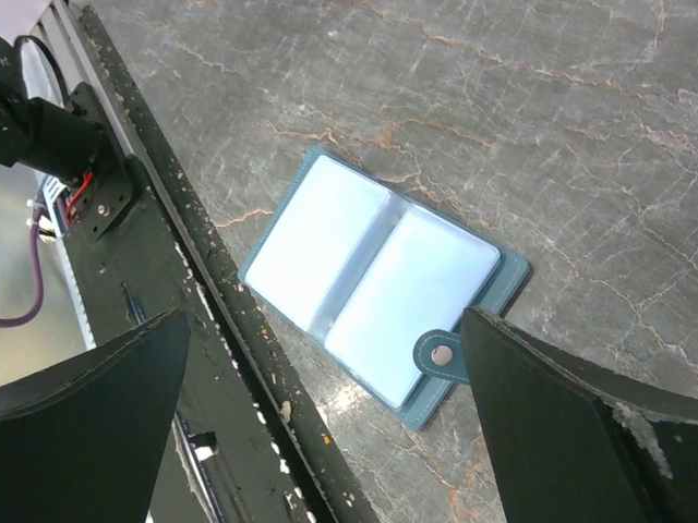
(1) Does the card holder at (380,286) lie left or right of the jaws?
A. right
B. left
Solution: A
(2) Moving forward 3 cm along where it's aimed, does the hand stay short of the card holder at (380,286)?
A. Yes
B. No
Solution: A
